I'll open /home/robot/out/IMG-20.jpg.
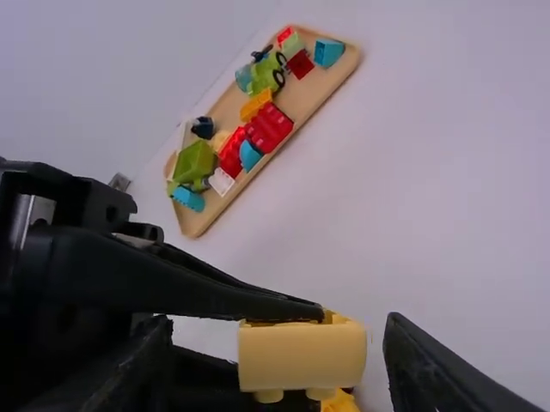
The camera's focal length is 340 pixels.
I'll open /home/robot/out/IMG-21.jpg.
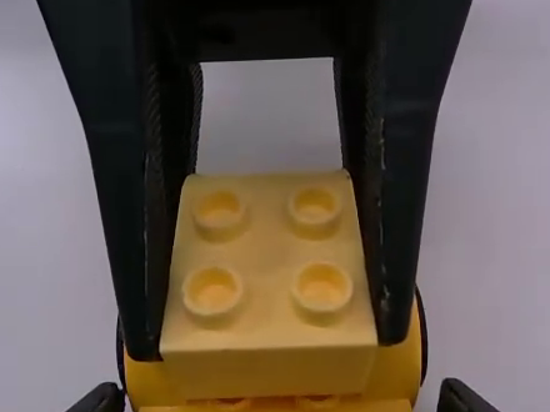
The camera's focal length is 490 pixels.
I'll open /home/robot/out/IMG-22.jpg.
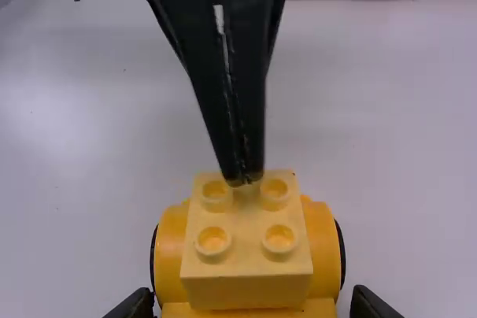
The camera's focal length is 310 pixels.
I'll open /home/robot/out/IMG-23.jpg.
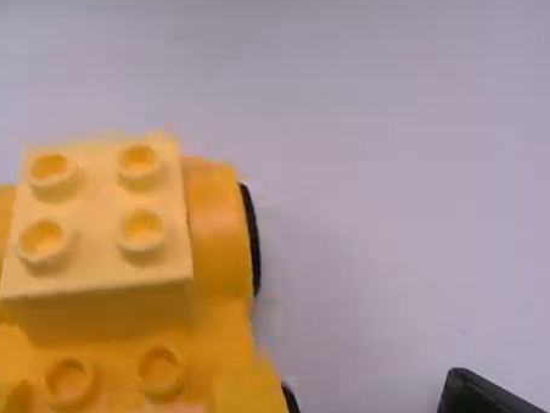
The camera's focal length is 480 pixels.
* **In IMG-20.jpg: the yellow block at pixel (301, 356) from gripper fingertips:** 10 mm
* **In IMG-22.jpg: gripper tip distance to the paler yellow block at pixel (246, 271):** 23 mm
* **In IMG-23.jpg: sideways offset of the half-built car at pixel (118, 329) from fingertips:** Left: 17 mm
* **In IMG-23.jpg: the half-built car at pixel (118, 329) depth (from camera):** 90 mm
